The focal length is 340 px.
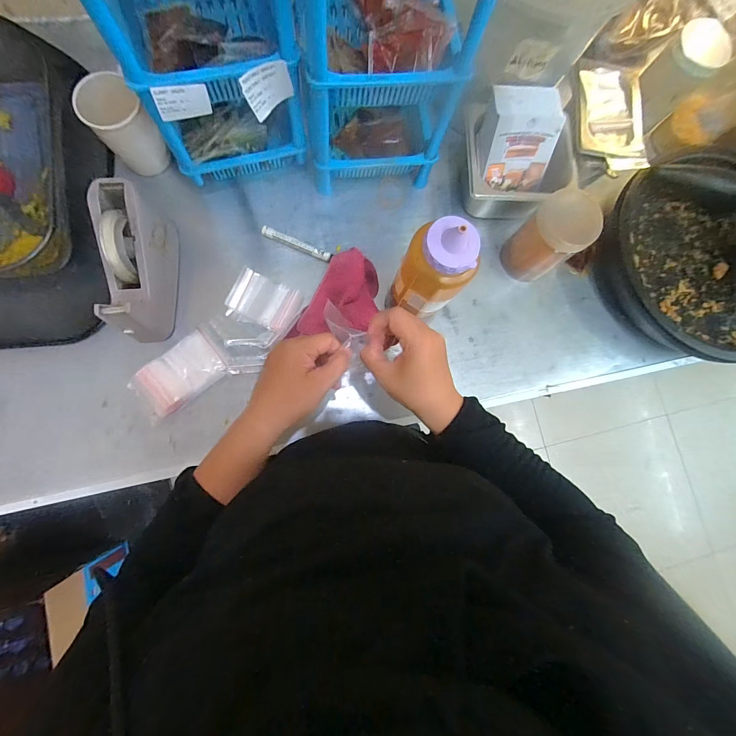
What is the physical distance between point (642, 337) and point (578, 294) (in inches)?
4.87

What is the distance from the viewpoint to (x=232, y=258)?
555 mm

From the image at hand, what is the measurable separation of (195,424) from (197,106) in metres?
0.42

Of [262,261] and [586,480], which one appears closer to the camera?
[262,261]

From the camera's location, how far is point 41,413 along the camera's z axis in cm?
49.6

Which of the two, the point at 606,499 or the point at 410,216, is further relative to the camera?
the point at 606,499

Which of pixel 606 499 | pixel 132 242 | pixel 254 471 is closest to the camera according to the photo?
pixel 254 471

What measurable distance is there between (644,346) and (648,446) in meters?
1.26

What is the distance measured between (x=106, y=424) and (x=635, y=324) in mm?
856

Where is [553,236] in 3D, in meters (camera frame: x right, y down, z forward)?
(0.267, -0.189, 0.487)

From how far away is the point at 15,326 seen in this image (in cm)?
50.3

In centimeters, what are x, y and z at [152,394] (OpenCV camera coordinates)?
(-32.2, 3.9, 50.5)

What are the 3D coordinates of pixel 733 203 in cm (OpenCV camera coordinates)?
(61.3, -27.6, 56.9)

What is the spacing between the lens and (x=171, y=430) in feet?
1.68

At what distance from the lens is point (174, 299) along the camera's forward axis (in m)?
0.53

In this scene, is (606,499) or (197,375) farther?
(606,499)

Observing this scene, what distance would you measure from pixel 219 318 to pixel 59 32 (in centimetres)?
60.2

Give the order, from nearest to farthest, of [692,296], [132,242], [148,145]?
1. [132,242]
2. [148,145]
3. [692,296]

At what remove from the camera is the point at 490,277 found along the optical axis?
0.61 metres

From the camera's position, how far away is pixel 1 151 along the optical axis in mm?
526

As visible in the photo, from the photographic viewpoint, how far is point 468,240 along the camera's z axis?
35.9 centimetres

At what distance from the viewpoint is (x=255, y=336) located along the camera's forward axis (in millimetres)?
535

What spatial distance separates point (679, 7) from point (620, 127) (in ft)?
1.19
